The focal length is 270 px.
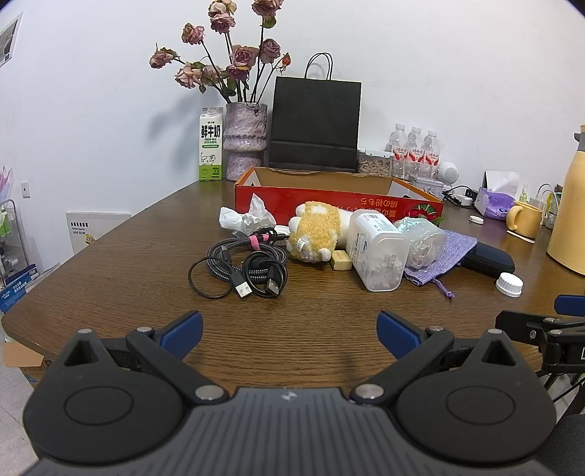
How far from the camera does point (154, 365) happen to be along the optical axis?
0.068 meters

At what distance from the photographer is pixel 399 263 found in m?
0.261

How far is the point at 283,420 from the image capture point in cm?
4.9

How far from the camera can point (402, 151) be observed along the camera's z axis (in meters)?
0.794

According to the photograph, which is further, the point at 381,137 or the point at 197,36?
the point at 381,137

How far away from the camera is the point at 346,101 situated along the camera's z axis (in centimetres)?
69.6

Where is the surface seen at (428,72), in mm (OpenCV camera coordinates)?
(484, -602, 724)

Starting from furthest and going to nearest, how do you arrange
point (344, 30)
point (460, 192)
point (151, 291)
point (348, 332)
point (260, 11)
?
point (460, 192) > point (344, 30) > point (260, 11) > point (151, 291) > point (348, 332)

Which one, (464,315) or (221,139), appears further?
(221,139)

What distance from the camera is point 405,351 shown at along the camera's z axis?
0.107 metres

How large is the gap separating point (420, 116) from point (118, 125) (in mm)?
1125

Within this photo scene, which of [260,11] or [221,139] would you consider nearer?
[260,11]

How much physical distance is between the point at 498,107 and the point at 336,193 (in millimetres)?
953

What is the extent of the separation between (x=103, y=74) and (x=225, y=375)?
121.3 centimetres

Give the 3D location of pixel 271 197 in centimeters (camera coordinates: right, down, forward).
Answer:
(-2.7, -6.7, 37.9)

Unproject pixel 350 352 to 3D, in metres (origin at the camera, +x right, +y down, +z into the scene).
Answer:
(0.045, 0.081, 0.193)

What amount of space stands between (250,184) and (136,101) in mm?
742

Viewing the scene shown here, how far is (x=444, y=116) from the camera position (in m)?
0.781

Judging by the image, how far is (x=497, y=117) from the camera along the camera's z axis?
0.750 m

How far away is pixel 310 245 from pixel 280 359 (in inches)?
5.66

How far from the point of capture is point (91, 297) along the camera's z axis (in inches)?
8.83

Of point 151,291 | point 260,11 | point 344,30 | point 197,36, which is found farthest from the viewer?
point 344,30

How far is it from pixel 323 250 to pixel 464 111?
35.72 inches
